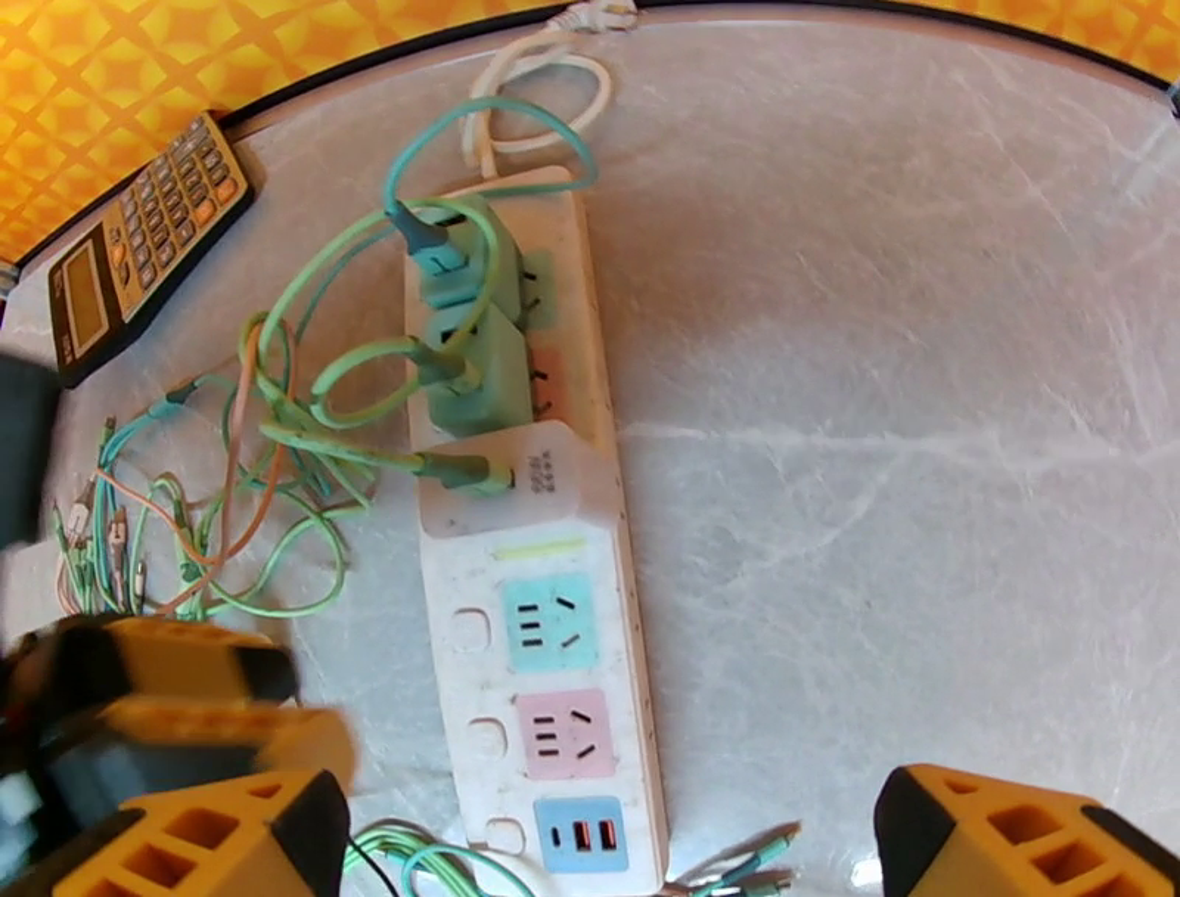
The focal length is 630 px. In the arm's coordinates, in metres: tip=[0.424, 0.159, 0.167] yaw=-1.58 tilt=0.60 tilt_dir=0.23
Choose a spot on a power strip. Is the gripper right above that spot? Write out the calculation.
Power strip: pixel (539, 590)
Where the gripper would land: (677, 643)
Offset right in the image ~ -0.049 m
Offset up in the image ~ 0.024 m
Image right, in the arm's axes = (cos(yaw), sin(yaw)) = (cos(-1.58), sin(-1.58)) = (-0.009, -1.000)
Image up, in the arm's axes = (-sin(yaw), cos(yaw)) = (1.000, -0.009)
Move = offset right * image right + offset up * image up = -0.049 * (-0.009, -1.000) + 0.024 * (1.000, -0.009) = (0.024, 0.049) m
New position = tip + move = (0.424, 0.159) + (0.024, 0.049) = (0.448, 0.208) m
Distance to move = sqrt(0.024**2 + 0.049**2) = 0.055 m
Lined up (within 0.02 m)? 0.055 >= 0.02, so no
